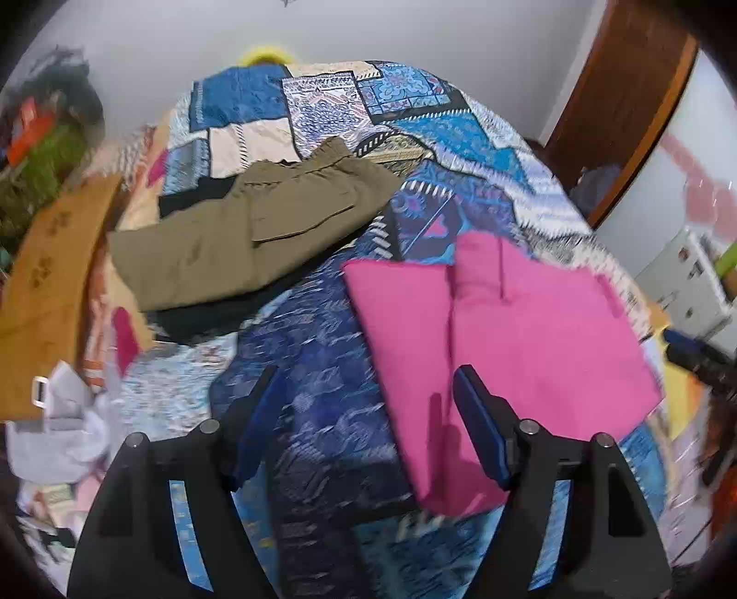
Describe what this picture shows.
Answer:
Two dark robot grippers reach over a bed with a blue patchwork cover, where a pink garment and an olive-brown garment lie partly folded.
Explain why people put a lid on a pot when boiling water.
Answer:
A lid traps heat so the water boils faster.
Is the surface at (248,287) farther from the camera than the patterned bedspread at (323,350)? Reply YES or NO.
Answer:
YES
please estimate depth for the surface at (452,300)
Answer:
183 mm
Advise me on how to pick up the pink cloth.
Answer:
Pinch an edge and lift gently.
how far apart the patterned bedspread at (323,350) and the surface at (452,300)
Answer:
92 mm
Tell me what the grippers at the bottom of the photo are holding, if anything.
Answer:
The grippers are open and not holding anything.
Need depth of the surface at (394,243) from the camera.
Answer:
247 mm
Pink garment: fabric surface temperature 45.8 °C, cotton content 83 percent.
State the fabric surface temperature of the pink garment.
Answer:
45.8 °C
